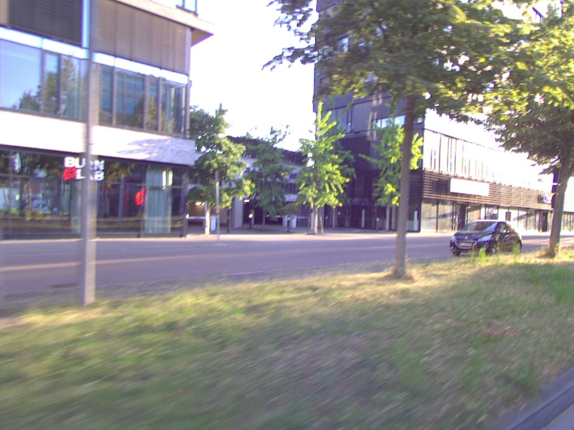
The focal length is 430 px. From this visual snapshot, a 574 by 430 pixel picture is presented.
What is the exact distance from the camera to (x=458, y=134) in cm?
3698

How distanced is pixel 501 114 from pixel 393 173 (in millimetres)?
16340

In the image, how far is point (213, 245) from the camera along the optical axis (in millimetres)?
16854

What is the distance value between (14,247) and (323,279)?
34.3ft

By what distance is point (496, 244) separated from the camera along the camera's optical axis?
16778mm

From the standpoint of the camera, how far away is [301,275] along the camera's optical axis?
951 centimetres

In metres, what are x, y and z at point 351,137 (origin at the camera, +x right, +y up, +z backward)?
(5.92, 6.77, -39.44)

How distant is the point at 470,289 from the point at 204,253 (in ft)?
28.6

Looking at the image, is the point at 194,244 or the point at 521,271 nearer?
the point at 521,271

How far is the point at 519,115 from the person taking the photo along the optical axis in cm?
1545

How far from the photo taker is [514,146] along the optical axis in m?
16.6

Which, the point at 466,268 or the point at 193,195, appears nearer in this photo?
the point at 466,268

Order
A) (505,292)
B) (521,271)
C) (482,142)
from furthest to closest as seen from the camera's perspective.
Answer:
(482,142)
(521,271)
(505,292)

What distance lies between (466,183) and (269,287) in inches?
1309

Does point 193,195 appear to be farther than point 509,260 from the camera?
Yes

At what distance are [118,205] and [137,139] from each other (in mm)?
7477

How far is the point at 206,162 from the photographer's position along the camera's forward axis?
68.1ft

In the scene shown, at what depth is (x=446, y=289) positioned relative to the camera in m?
7.97

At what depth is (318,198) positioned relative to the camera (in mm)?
27791

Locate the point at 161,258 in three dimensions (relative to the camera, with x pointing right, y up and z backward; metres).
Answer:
(-3.66, -1.24, -12.65)

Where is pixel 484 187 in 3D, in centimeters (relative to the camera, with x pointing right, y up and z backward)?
(1781, 240, -3902)

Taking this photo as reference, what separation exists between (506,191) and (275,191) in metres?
29.9

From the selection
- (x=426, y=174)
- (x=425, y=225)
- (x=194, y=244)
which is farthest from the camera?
(x=425, y=225)
